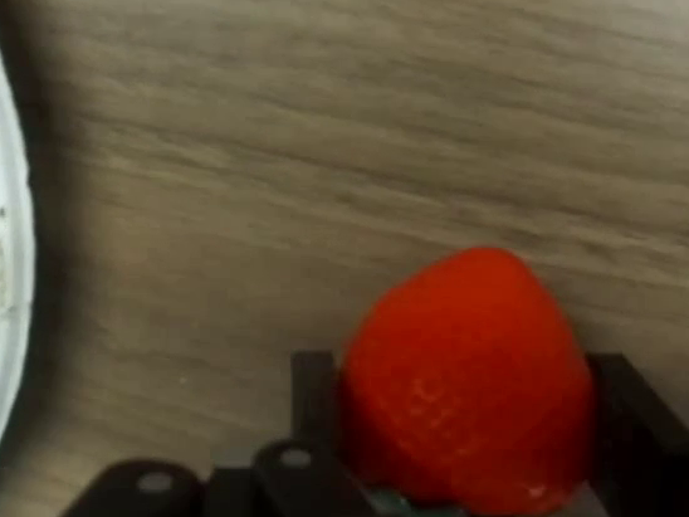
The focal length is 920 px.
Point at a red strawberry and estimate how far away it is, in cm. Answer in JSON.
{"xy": [467, 380], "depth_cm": 14.6}
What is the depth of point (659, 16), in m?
0.170
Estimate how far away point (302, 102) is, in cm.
18.2
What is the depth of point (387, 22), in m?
0.177
